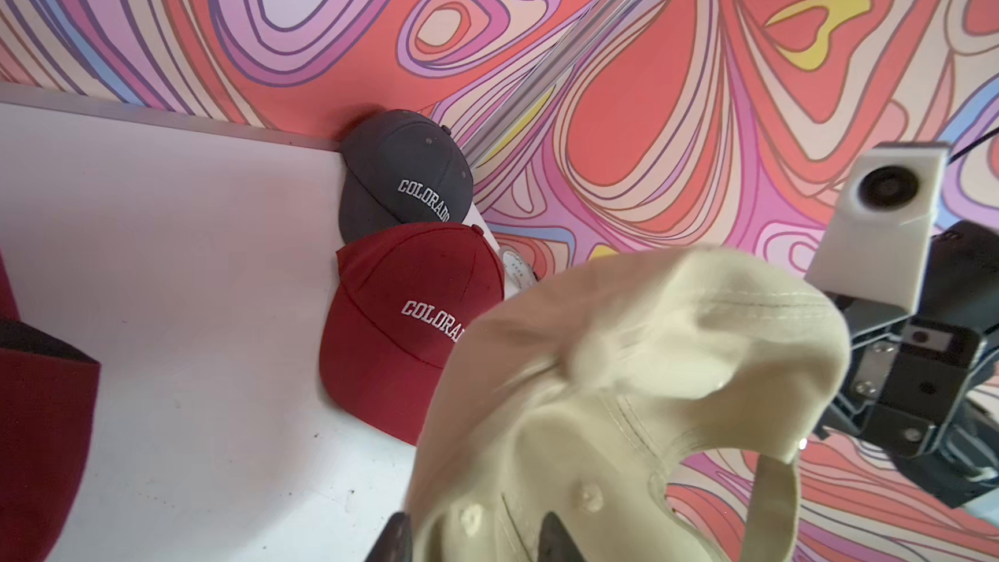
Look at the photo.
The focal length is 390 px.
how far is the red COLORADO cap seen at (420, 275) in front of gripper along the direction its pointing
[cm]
29.6 centimeters

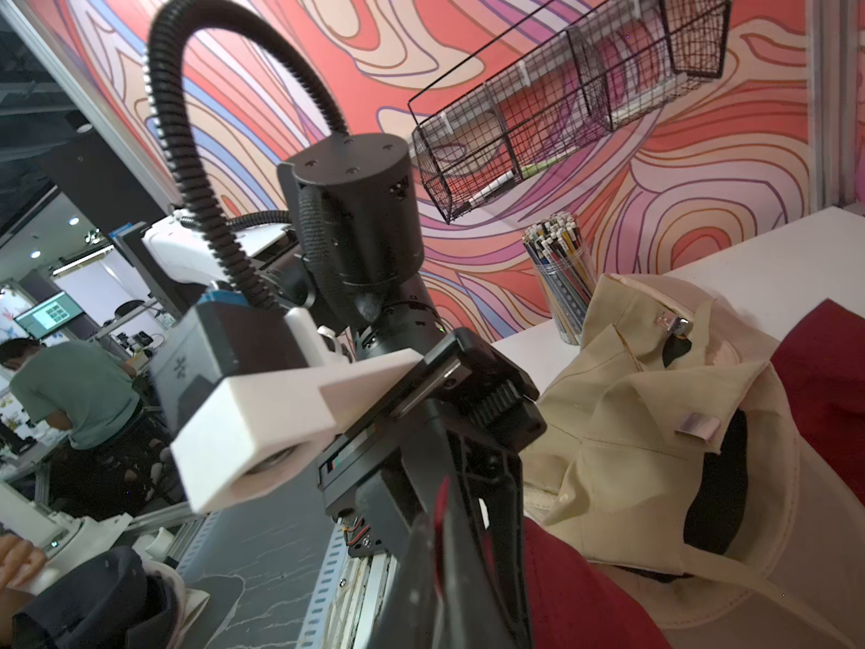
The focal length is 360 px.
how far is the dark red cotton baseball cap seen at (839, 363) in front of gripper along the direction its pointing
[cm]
21.0 centimeters

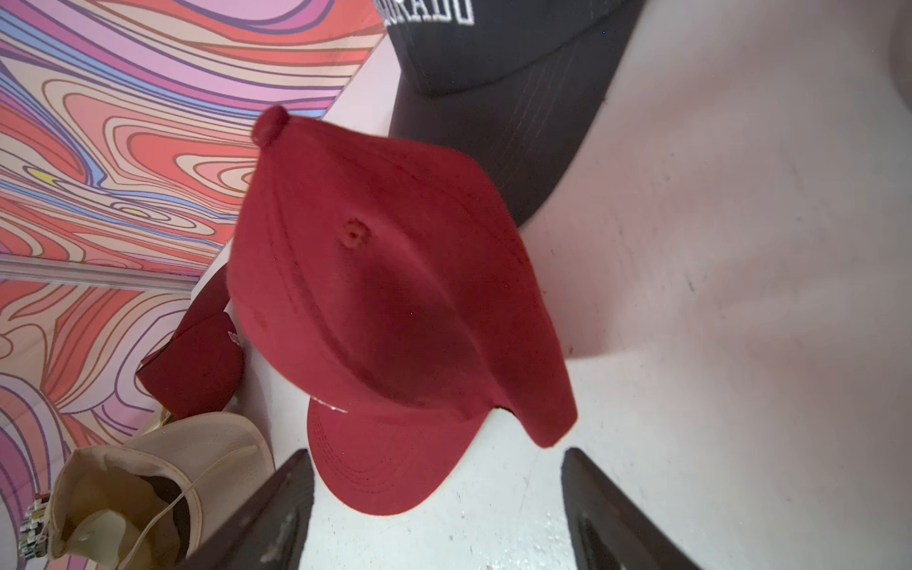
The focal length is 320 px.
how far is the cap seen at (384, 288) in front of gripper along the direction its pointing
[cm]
2.6 centimeters

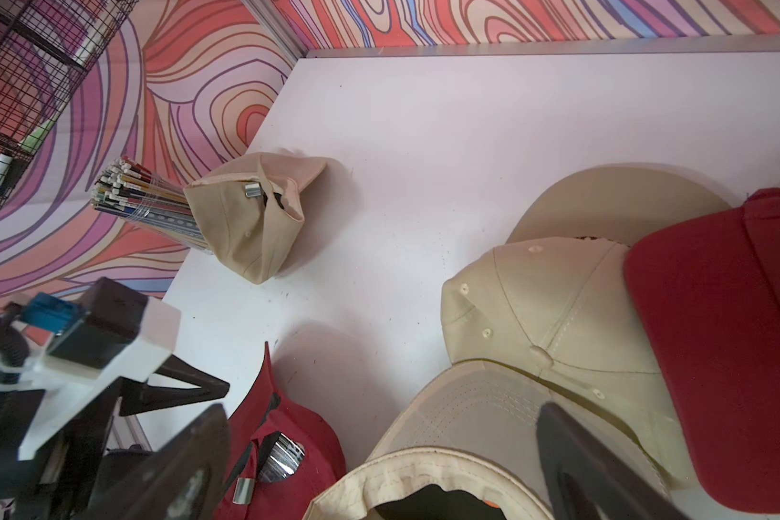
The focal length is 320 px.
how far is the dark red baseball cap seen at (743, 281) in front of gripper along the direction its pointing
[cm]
10.3 centimeters

